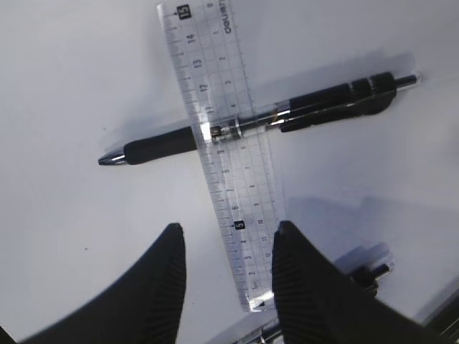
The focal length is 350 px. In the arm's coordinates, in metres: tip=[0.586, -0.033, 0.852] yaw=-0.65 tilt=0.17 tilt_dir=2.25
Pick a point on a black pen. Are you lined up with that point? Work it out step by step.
Black pen: pixel (251, 126)
Spot straight below the gripper: (242, 174)
Gap right in the picture ≈ 0.003 m
Gap up in the picture ≈ 0.024 m
Picture right, in the arm's axes = (cos(yaw), sin(yaw)) = (cos(-0.65), sin(-0.65)) = (0.796, -0.605)
Picture up, in the arm's axes = (-sin(yaw), cos(yaw)) = (0.605, 0.796)
Move = gap right · picture right + gap up · picture up = 0.003 · (0.796, -0.605) + 0.024 · (0.605, 0.796) = (0.017, 0.017) m
Goal = tip + move = (0.586, -0.033) + (0.017, 0.017) = (0.603, -0.016) m
Length of the move = √(0.017² + 0.017²) = 0.024 m
Lined up (within 0.02 m)? 0.024 ≥ 0.02, so no
